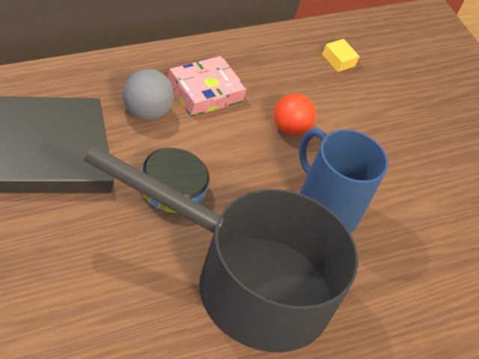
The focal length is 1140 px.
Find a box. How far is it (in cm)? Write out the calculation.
Pixel: (206, 85)
Edge pixels: (174, 94), (236, 77)
Size in pixels = sqrt((236 - 174)**2 + (94 - 77)**2) = 64 px
Real size ~ 8.9 cm
Depth = focal length * real size / size in pixels = 1140 * 8.9 / 64 = 158.5 cm
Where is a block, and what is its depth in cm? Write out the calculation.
Pixel: (340, 55)
Edge pixels: (330, 43), (350, 67)
Size in pixels = sqrt((350 - 330)**2 + (67 - 43)**2) = 31 px
Real size ~ 4.6 cm
Depth = focal length * real size / size in pixels = 1140 * 4.6 / 31 = 169.2 cm
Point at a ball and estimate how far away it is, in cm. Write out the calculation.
Pixel: (148, 94)
Edge pixels: (148, 69), (148, 120)
Size in pixels = 120 - 69 = 51 px
Real size ~ 6.5 cm
Depth = focal length * real size / size in pixels = 1140 * 6.5 / 51 = 145.3 cm
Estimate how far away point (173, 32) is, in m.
2.142
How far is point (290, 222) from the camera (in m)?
1.393
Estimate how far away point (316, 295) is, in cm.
138.3
